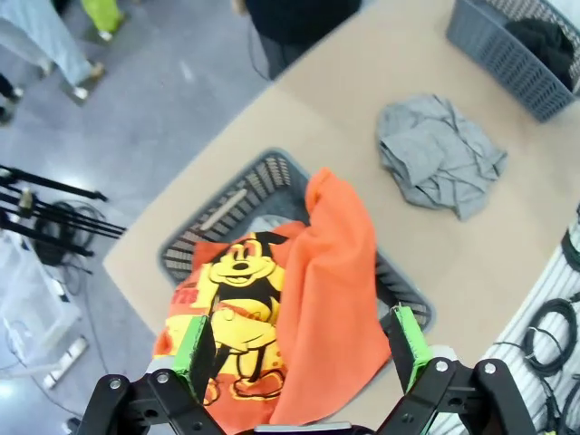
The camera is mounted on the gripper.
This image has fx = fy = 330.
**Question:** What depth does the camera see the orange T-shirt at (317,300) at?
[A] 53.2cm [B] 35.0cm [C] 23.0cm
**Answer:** B

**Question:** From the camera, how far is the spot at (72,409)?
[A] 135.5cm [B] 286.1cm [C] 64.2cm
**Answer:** A

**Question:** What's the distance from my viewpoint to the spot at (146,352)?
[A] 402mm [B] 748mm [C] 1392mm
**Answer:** C

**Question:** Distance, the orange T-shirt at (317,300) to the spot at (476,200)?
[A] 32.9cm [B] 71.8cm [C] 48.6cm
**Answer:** A

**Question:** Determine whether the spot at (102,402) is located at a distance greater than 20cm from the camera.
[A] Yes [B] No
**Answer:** B

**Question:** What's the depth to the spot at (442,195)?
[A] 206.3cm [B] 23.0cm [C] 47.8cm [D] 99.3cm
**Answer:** C

